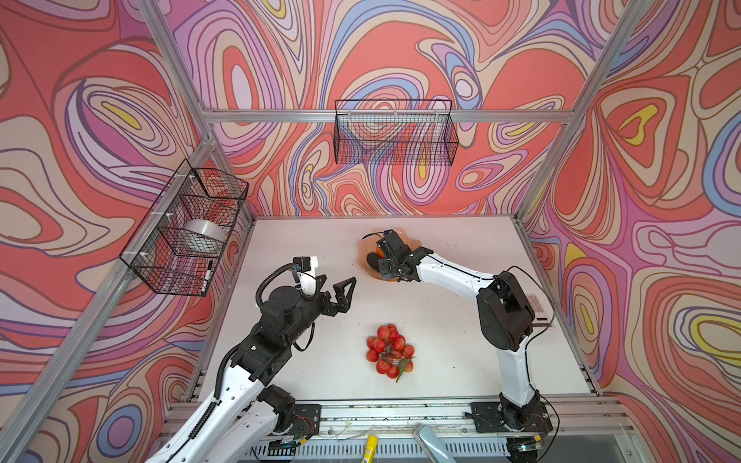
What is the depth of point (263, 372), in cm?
49.5
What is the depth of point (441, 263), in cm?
64.7
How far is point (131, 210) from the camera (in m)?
0.661
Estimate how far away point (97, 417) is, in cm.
56.5
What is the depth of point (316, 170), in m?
1.107
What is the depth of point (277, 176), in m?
1.123
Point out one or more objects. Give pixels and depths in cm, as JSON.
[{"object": "grey metal blade tool", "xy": [425, 434], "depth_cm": 68.3}]
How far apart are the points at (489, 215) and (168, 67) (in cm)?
126.2
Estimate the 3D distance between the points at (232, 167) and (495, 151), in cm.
99.6
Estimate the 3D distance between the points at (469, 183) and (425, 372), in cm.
75.2
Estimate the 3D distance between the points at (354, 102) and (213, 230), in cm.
58.3
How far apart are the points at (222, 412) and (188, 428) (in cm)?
5.0
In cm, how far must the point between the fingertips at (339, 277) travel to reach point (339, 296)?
10.2
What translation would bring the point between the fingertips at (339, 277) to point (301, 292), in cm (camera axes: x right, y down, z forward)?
-6.7, 1.9, -10.9
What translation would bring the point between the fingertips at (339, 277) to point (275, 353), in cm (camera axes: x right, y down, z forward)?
-9.2, 11.5, -20.4
